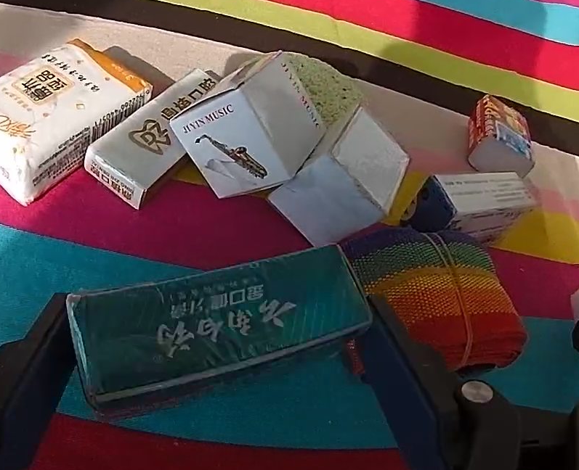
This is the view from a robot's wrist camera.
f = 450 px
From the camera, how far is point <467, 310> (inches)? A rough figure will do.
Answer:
6 inches
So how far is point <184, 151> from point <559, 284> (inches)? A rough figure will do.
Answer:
9 inches
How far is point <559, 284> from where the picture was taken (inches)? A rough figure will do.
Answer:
9 inches
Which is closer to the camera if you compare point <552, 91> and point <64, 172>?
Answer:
point <64, 172>
